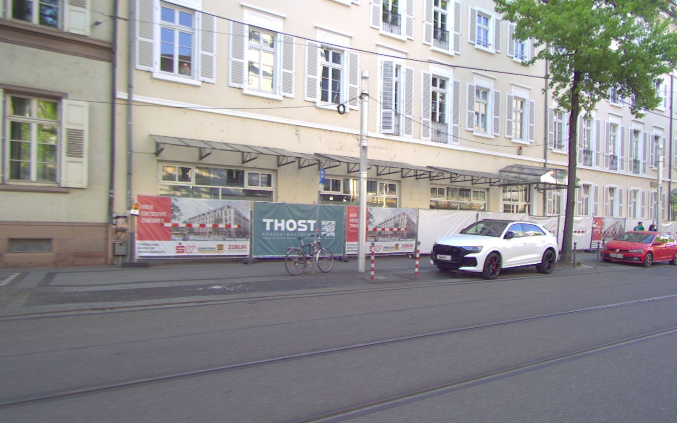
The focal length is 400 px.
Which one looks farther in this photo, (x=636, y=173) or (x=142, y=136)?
(x=636, y=173)

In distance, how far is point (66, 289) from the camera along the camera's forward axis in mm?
7921

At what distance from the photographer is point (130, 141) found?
12.0 meters

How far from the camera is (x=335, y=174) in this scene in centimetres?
1585

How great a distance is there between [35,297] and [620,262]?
63.6ft

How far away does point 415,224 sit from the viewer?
16790 millimetres

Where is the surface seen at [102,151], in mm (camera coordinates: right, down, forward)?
(-6843, -1667, 11716)

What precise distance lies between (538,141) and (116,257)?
2101cm

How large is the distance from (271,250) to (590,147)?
71.1ft

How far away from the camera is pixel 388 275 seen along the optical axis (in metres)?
11.1

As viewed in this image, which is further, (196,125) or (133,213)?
(196,125)

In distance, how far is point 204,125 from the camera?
1316 cm

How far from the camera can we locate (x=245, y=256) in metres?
13.0

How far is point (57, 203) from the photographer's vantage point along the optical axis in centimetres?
1118

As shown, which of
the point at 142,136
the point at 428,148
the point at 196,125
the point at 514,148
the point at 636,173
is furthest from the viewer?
the point at 636,173

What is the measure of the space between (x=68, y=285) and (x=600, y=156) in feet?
92.9

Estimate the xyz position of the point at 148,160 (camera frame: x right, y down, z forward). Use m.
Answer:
(-5.77, -1.49, 12.27)

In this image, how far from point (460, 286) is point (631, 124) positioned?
25853 millimetres

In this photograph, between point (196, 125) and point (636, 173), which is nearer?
point (196, 125)

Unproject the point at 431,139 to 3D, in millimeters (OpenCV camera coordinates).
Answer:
(4147, -3089, 18135)

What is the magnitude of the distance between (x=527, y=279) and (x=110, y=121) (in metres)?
12.4

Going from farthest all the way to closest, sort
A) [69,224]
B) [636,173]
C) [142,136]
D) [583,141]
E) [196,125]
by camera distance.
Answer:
[636,173] → [583,141] → [196,125] → [142,136] → [69,224]

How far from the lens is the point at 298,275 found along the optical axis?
1071 centimetres
